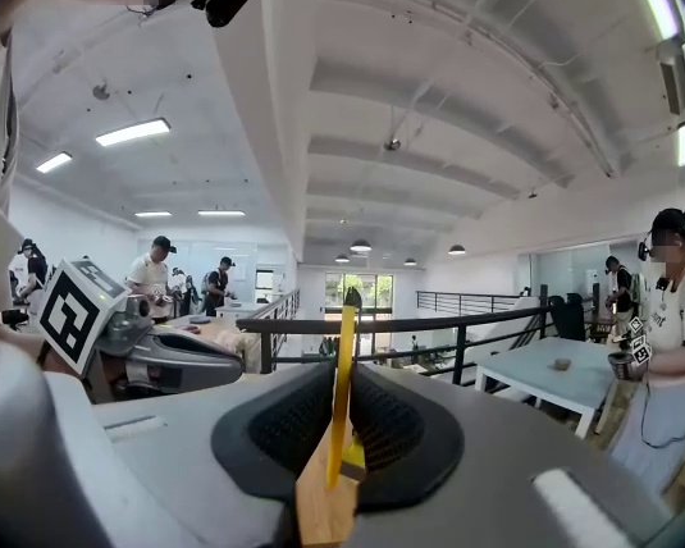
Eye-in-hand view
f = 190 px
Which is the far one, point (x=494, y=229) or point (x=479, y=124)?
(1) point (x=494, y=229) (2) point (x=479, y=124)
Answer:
1
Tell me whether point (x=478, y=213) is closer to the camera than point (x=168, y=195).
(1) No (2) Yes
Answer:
1
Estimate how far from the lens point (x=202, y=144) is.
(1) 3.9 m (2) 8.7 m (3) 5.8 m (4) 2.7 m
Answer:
4
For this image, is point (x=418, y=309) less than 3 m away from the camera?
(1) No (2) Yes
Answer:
1
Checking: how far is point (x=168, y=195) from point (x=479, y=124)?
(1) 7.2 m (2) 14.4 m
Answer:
1
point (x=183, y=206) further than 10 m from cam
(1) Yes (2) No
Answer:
2
